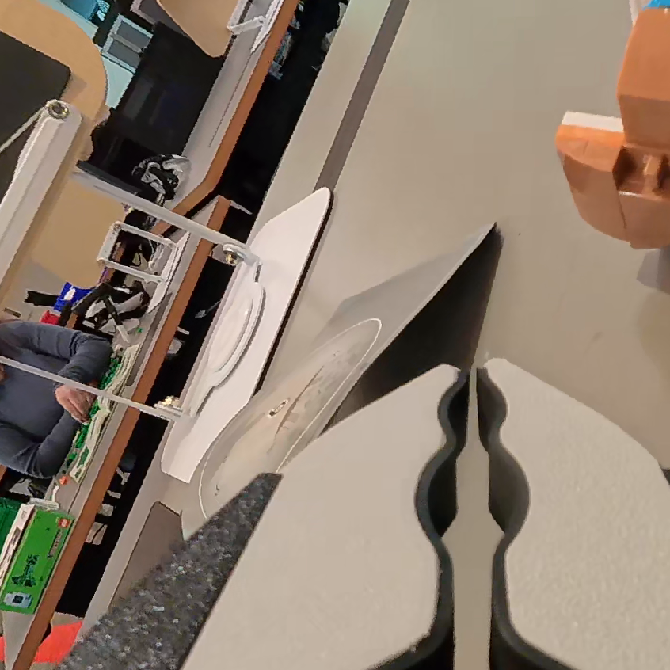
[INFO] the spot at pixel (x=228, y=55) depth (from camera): 2552 mm.
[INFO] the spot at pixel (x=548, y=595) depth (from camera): 69 mm.
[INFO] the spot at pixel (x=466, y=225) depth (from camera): 284 mm.
